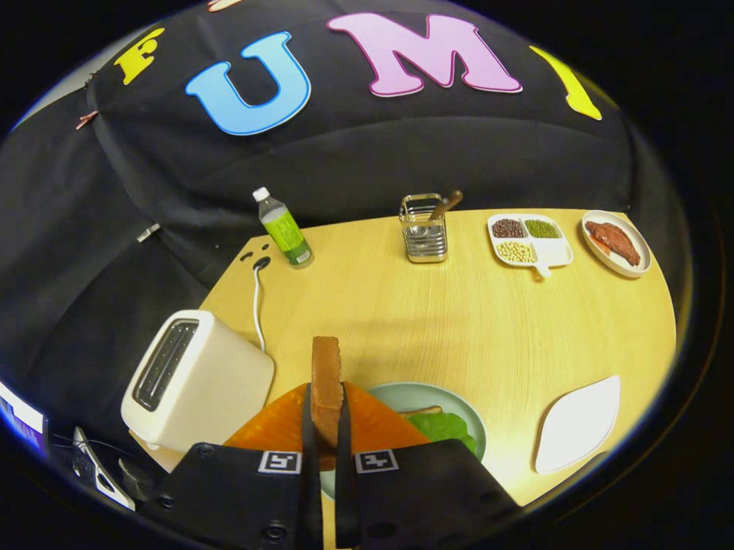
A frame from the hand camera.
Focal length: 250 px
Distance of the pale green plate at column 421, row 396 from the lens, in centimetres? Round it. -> Approx. 25 centimetres.
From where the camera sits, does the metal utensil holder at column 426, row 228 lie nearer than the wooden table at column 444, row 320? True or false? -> False.
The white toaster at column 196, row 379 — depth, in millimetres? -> Approx. 184 millimetres.
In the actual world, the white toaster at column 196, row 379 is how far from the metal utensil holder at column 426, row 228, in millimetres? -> Approx. 406 millimetres.
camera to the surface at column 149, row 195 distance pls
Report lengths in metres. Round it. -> Approx. 0.59 metres.
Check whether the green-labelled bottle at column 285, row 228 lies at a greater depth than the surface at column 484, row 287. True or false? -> True.
